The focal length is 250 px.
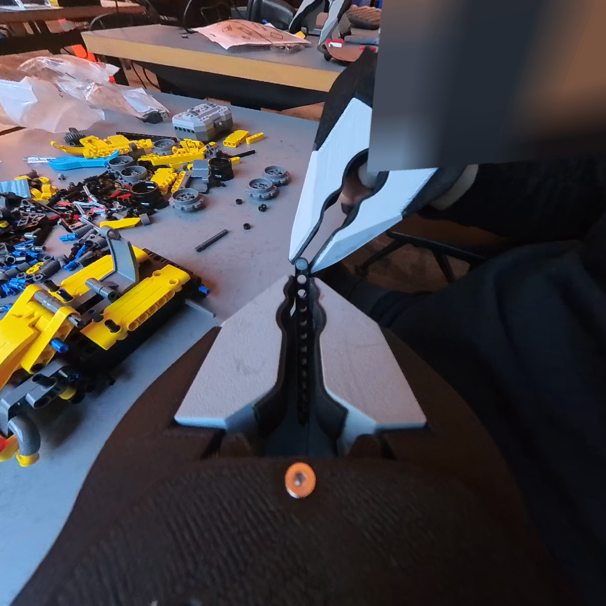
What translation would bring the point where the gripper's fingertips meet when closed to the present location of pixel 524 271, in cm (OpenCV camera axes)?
(15.5, -0.7, 2.6)

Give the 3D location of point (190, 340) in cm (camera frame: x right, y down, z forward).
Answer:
(-8.7, 2.9, 19.6)

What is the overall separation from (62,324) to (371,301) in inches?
11.74

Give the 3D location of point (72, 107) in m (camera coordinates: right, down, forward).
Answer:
(-0.367, -0.312, 0.405)

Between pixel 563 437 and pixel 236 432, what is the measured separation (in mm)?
138

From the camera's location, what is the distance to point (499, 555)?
0.041 m

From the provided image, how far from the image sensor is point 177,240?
26.9 cm

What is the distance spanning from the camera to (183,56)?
0.527 m

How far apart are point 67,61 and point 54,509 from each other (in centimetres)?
67.1

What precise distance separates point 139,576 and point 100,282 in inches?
7.39

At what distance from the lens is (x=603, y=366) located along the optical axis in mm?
110

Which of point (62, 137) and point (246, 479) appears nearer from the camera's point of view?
point (246, 479)

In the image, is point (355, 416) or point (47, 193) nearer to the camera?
point (355, 416)

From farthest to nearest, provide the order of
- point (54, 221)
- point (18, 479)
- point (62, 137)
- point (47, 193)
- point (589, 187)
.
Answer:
point (62, 137), point (47, 193), point (54, 221), point (589, 187), point (18, 479)

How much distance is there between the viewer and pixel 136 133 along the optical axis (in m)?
0.424

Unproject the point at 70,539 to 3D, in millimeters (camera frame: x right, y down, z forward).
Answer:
(-42, 42, 45)

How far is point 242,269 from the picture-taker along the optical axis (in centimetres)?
24.7

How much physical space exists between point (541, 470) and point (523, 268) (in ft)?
0.429

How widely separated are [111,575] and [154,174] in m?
0.412

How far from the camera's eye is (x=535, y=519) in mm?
106

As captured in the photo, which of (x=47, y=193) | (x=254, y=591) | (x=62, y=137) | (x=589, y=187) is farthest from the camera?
(x=62, y=137)

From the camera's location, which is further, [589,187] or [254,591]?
[589,187]

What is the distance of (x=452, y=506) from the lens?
4.6cm

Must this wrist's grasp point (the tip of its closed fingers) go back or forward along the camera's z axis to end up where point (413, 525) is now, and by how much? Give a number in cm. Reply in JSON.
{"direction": "back", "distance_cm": 10.8}

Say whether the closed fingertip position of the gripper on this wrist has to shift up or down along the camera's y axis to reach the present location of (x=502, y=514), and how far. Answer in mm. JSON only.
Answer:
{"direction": "down", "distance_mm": 56}

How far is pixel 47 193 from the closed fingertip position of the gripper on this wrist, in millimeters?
357

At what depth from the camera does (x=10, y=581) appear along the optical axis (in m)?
0.115
